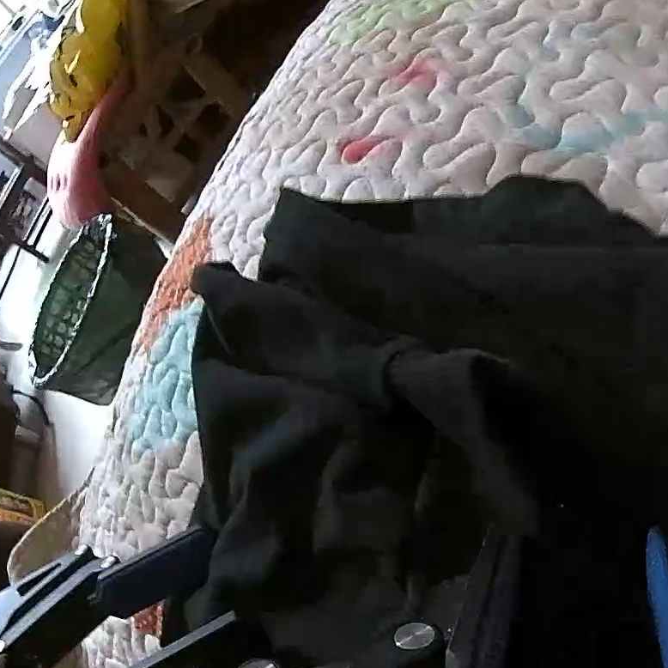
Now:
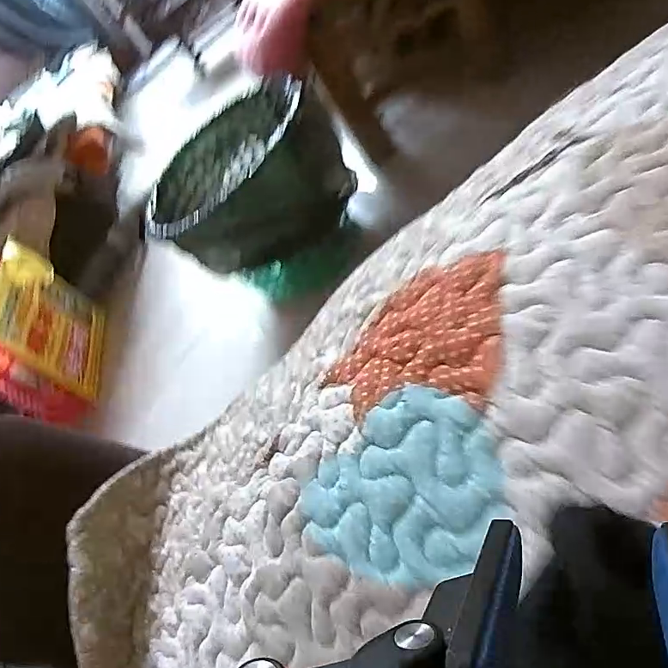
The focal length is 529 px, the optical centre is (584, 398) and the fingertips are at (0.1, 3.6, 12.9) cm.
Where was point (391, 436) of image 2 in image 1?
[164, 350]
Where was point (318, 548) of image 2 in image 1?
[138, 454]
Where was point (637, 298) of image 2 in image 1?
[279, 174]
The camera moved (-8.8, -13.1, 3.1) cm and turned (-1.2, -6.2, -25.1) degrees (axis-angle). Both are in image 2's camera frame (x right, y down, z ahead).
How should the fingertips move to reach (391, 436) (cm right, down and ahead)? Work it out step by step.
In image 1: (164, 350)
Lens distortion: too large to triangulate
Depth ≈ 20.2 cm
Right of the camera ≈ -7.7 cm
Down from the camera ≈ 1.5 cm
Offset = (right, down, depth) - fingertips = (-7.7, 1.5, 20.2) - (0.1, 3.6, 12.9) = (-7.8, -2.1, 7.3) cm
Between the fingers? no
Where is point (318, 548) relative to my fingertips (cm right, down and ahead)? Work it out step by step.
In image 1: (138, 454)
Lens distortion: too large to triangulate
Depth ≈ 19.0 cm
Right of the camera ≈ -10.8 cm
Down from the camera ≈ 6.1 cm
Offset = (right, down, depth) - fingertips = (-10.8, 6.1, 19.0) - (0.1, 3.6, 12.9) = (-10.9, 2.5, 6.1) cm
Between the fingers? no
